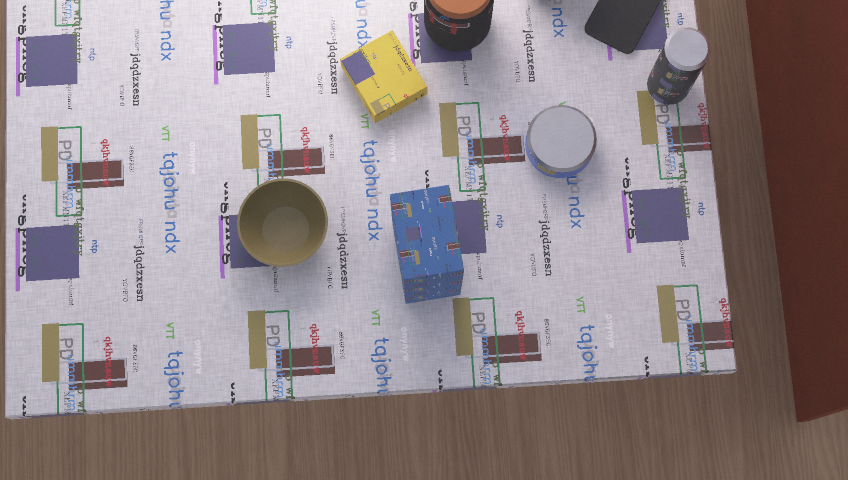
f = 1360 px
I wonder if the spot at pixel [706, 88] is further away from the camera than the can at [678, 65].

yes

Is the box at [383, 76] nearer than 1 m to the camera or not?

no

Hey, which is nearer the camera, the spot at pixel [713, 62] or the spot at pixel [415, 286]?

spot at pixel [415, 286]

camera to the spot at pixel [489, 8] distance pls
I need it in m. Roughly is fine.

1.6

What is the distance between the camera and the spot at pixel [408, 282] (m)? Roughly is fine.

1.5

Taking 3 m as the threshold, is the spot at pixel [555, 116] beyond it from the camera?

no

